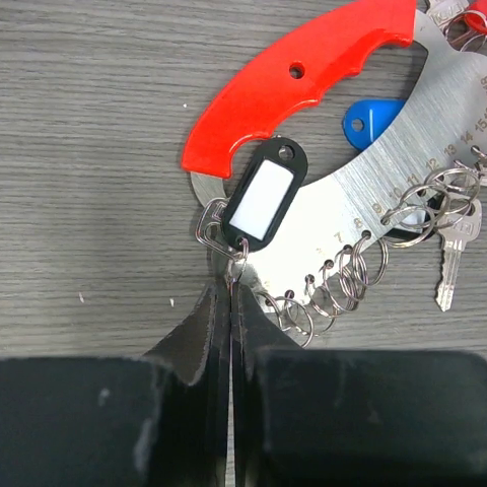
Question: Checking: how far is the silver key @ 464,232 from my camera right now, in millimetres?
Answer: 180 millimetres

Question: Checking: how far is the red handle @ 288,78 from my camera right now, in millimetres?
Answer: 157 millimetres

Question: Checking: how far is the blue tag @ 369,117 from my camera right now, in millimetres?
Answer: 168 millimetres

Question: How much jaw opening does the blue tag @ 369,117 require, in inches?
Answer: 0.6 inches

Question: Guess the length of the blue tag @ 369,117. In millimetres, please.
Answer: 24 millimetres

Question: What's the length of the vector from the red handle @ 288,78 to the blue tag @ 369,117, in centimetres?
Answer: 4.0 centimetres

